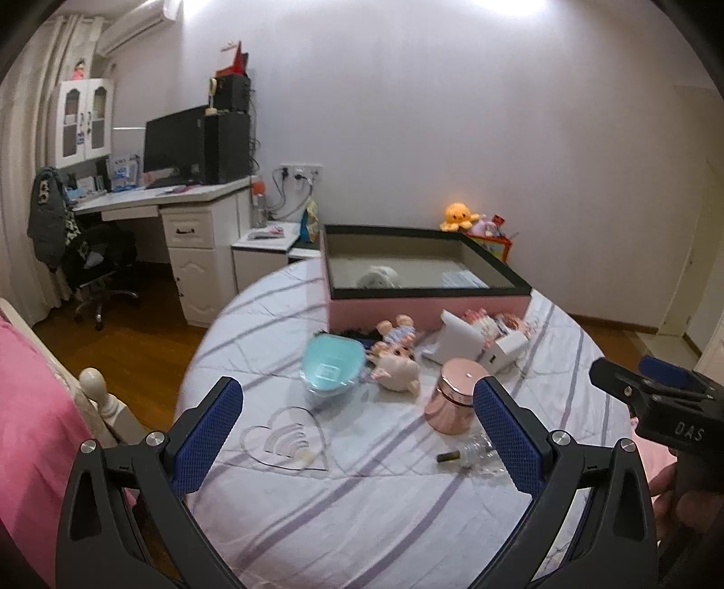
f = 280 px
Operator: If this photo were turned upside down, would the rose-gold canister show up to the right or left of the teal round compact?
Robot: left
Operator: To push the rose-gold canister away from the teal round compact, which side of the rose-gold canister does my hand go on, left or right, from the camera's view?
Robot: left
